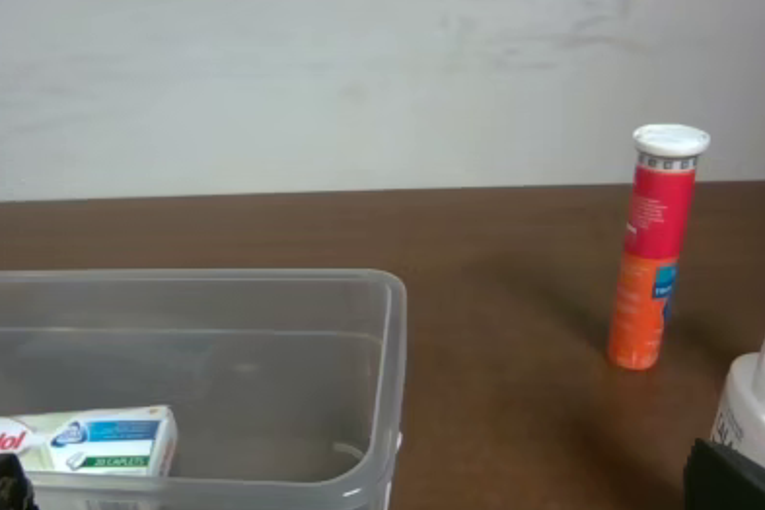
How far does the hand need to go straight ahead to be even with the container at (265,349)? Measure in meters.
0.200 m
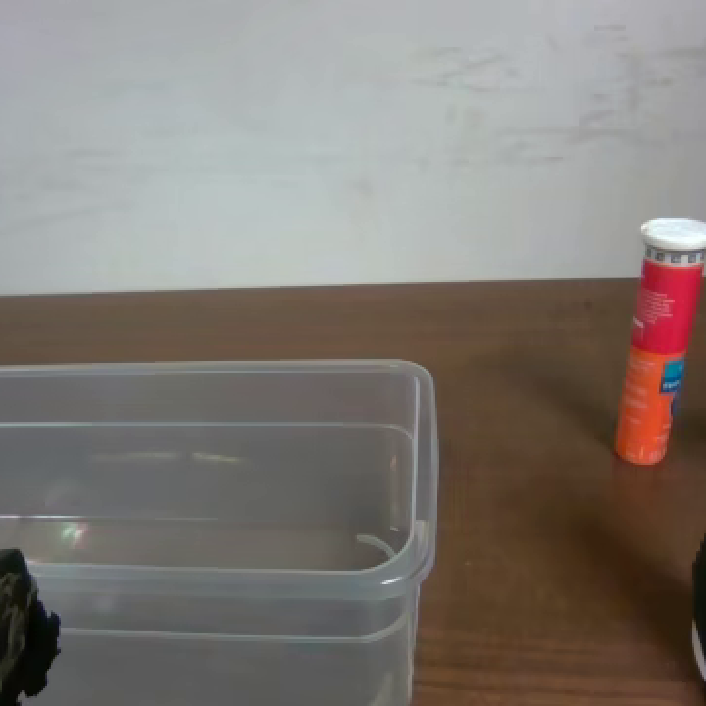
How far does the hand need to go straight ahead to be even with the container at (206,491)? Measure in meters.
0.207 m
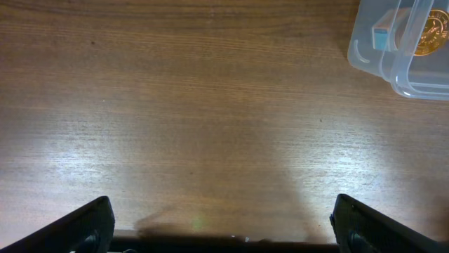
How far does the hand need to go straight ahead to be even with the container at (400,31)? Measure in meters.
0.111 m
